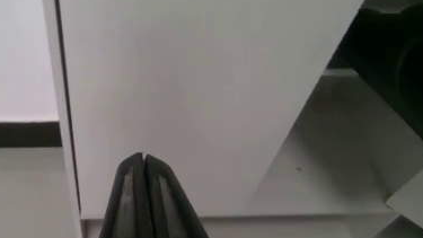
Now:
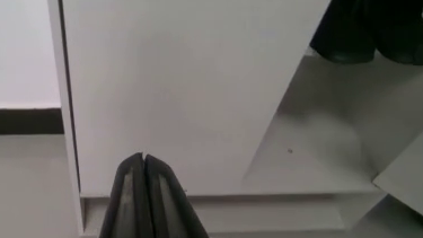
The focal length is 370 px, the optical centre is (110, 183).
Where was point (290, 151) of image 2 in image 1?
[299, 171]
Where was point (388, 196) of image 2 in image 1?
[401, 217]
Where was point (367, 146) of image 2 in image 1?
[380, 165]
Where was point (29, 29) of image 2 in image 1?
[28, 42]
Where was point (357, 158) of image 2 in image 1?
[369, 178]
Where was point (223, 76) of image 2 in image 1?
[232, 100]
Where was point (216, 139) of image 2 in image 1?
[223, 163]
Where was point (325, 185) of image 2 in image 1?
[336, 207]
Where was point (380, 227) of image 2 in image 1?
out of view
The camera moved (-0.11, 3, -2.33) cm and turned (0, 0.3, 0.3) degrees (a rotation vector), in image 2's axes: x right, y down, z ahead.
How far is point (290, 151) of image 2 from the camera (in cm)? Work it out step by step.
Match in image 1: (299, 171)
Lens distortion: small
Without the rotation = (299, 171) rotated by (0, -0.3, -0.3) degrees = (296, 170)
Disparity in y = 170 - 151 = 19 px
Pixels from centre = 170 - 183 = -13 px
Depth = (focal length * move down - pixels from centre * move ahead) / disparity = (370 * 3 - (-13) * (-2.33)) / 19 = (1110 - 30.29) / 19 = 1079.71 / 19 = 56.8 cm
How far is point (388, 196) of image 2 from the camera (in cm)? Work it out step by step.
Match in image 1: (401, 217)
Lens distortion: too large to triangulate
Depth: about 68.2 cm
